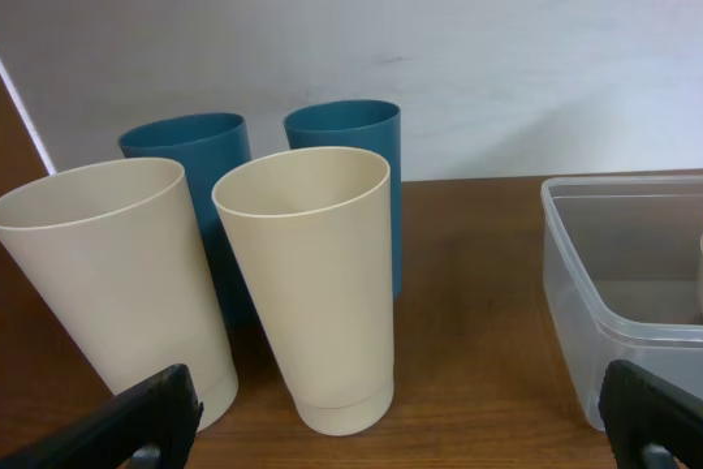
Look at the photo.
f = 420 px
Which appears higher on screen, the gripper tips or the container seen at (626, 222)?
The container seen at (626, 222) is higher in the image.
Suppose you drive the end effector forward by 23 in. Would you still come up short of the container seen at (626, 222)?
no
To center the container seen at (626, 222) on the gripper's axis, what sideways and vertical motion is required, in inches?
Shift 7.6 in to the right and 3.0 in down.
